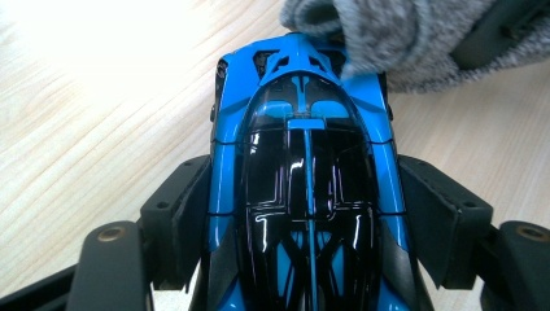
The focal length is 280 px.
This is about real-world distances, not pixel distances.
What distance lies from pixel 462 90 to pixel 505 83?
0.03m

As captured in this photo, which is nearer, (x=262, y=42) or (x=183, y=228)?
(x=183, y=228)

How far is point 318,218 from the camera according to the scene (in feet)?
0.23

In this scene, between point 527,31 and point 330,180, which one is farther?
point 527,31

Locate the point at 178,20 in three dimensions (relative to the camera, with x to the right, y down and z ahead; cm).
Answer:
(-7.7, -10.8, 22.2)

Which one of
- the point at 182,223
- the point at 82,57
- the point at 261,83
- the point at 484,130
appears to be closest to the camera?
the point at 182,223

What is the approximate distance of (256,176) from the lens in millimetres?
77

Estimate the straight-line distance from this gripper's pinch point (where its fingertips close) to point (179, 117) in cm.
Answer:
10.3

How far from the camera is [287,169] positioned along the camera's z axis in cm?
7.5

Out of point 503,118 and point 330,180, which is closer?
point 330,180

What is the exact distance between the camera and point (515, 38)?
0.12 metres

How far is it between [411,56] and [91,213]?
176mm

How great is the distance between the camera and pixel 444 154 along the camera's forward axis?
0.17m

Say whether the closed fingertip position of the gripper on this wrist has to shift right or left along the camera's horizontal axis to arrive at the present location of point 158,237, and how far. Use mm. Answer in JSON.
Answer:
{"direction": "left", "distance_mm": 36}

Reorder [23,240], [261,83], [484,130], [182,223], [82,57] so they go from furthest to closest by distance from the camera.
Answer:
1. [82,57]
2. [484,130]
3. [23,240]
4. [261,83]
5. [182,223]

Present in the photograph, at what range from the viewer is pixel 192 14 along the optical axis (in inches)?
8.83

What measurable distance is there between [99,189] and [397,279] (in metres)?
0.16

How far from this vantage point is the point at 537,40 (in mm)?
117

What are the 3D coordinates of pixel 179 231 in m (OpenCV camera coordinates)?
(-0.022, 0.017, 0.063)

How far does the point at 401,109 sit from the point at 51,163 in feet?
0.72

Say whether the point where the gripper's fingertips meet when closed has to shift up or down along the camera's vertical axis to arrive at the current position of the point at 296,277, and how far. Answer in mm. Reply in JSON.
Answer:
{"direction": "down", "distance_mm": 21}

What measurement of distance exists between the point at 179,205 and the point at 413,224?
0.06m

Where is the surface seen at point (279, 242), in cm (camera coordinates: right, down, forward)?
(0.1, 2.1, 6.9)

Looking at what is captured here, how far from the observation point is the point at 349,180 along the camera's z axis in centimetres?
7.6

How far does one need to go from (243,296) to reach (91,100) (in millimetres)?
181

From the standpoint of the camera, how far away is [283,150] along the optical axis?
7.8cm

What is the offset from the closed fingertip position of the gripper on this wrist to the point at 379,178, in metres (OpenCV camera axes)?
(0.021, -0.001, -0.031)
